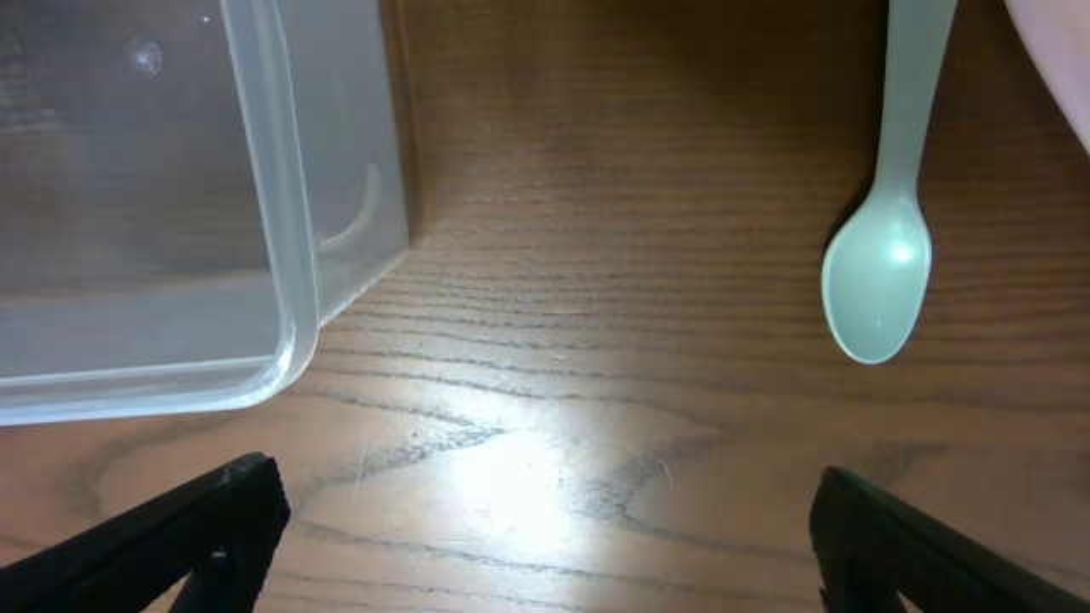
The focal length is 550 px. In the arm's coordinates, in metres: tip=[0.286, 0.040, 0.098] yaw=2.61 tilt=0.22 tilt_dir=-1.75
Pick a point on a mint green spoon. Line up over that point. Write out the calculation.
Mint green spoon: at (876, 269)
Where the gripper would land: (564, 332)
Offset right in the image ≈ 0.102 m
Offset up in the image ≈ 0.025 m
Image right, in the arm's axes = (cos(yaw), sin(yaw)) = (cos(2.61), sin(2.61)) = (-0.862, 0.507)
Image up, in the arm's axes = (-sin(yaw), cos(yaw)) = (-0.507, -0.862)
Move = offset right × image right + offset up × image up = 0.102 × (-0.862, 0.507) + 0.025 × (-0.507, -0.862) = (-0.101, 0.030) m
New position = tip + move = (0.286, 0.040) + (-0.101, 0.030) = (0.185, 0.070) m
Length of the move = √((-0.101)² + 0.030²) = 0.105 m
Lined up before the move (within 0.02 m)? 0.105 ≥ 0.02, so no
